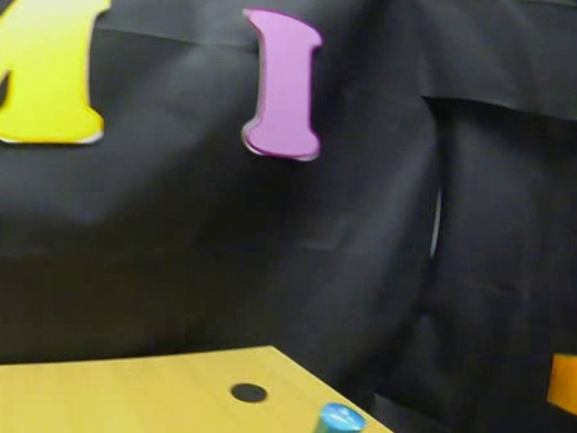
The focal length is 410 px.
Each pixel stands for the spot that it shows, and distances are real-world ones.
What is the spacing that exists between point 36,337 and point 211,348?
28.4 cm

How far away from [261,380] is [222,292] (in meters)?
0.17

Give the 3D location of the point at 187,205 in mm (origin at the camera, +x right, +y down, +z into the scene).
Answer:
(-145, -20, 579)

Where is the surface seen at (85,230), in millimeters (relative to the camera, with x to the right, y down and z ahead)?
(-266, 15, 490)

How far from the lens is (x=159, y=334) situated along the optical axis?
1.854 ft

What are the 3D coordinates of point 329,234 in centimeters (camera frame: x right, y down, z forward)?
(7.5, 3.4, 74.9)

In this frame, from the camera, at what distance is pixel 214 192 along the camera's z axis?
1.989ft

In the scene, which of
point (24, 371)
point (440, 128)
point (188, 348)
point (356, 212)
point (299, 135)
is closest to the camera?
point (24, 371)

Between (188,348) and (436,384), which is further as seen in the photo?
(436,384)

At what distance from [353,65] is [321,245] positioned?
0.42 meters

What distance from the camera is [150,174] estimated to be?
1.785 feet

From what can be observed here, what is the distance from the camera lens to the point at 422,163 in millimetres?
909

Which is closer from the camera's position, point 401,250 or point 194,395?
point 194,395

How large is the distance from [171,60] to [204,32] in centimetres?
9.1

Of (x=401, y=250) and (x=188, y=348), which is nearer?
(x=188, y=348)

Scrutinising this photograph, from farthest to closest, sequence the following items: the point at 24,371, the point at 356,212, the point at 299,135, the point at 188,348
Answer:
the point at 356,212 → the point at 299,135 → the point at 188,348 → the point at 24,371

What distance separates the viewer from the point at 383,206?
0.83 m

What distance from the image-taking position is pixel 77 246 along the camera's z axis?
0.48 meters

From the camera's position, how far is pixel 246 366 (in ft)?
1.96

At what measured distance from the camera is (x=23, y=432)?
300 millimetres

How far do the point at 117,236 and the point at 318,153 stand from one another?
39.1cm

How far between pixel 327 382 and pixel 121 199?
593 millimetres

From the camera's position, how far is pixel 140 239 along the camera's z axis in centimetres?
53.8
